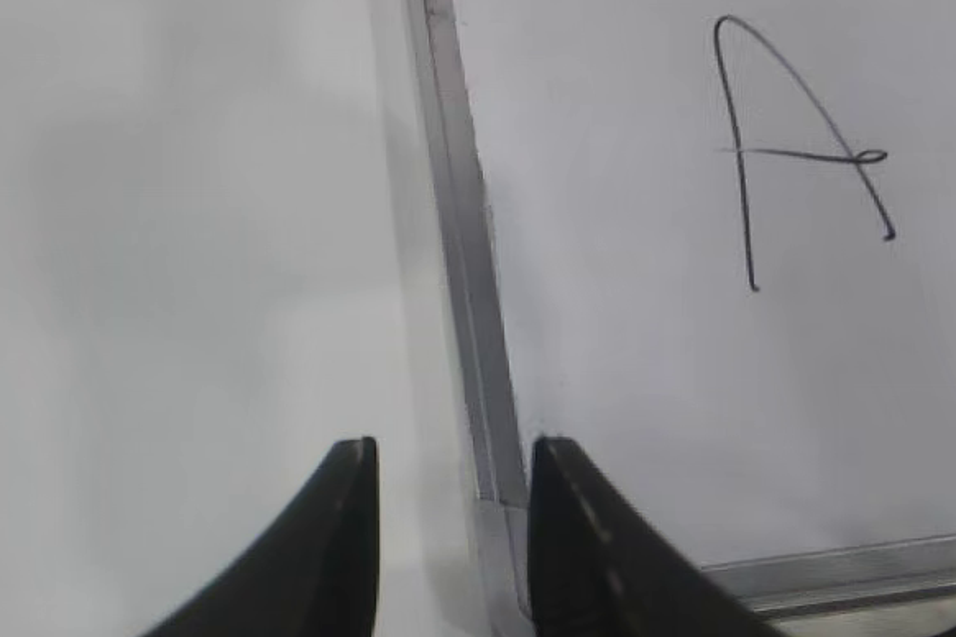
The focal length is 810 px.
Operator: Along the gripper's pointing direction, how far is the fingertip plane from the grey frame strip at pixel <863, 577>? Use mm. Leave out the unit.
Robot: 123
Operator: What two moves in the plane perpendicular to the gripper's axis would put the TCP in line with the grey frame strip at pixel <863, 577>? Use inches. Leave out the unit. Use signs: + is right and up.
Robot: (+5.5, -4.5)
